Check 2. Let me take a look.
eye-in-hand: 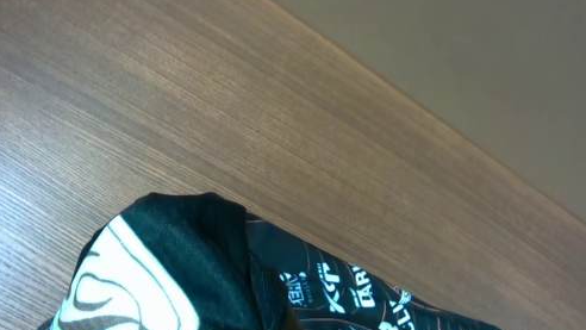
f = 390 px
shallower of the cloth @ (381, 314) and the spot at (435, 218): The cloth @ (381, 314).
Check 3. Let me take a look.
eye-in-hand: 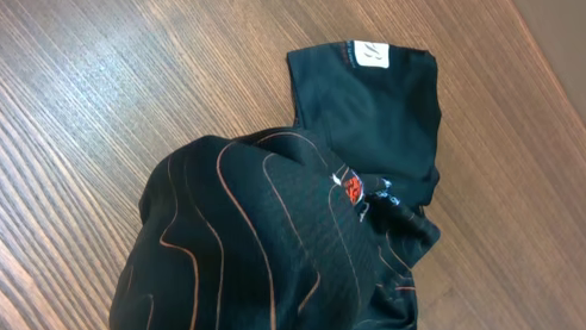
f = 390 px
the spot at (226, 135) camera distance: 340 mm.
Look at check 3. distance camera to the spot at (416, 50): 420 mm.
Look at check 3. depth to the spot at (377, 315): 361 mm.
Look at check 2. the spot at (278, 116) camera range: 392 mm.
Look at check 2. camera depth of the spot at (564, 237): 505 mm.
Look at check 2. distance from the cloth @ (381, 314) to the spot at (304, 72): 260 mm.
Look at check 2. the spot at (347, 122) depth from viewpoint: 431 mm.
